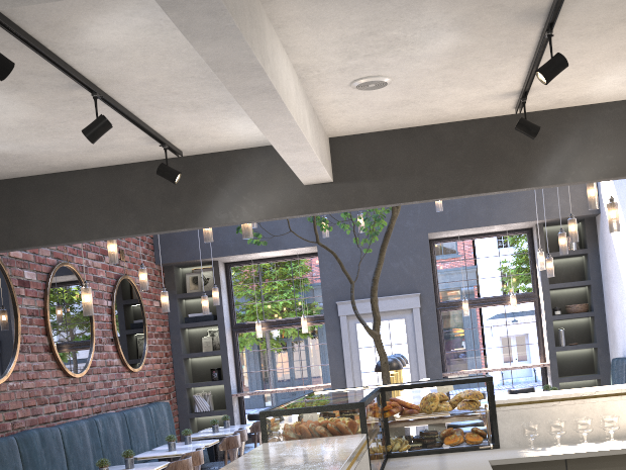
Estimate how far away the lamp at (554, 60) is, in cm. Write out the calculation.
Edge pixels: (552, 32), (537, 78)
Physical size ≈ 23.0 cm
Size in the image = √((552 − 537)² + (78 − 32)²) = 48 px
Focal length ≈ 900 px
Distance from the camera = focal length × physical size ÷ size in the image = 900 × 23.0 ÷ 48 = 431.2 cm
